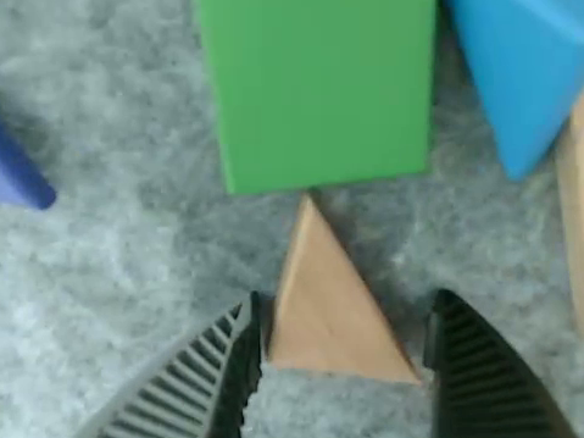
### What is the distance between the camera and point (56, 360) in centimetres?
about 11.2 cm

### What is the distance between the camera and point (160, 234) in centimetres?
about 9.8 cm

### What is the distance between the camera and point (407, 290) in centimetres?
about 10.4 cm

### What is the distance between the camera and point (129, 197) in centimetres?
about 9.5 cm

### What is the distance between the camera and point (67, 309) in centimetres?
about 10.6 cm

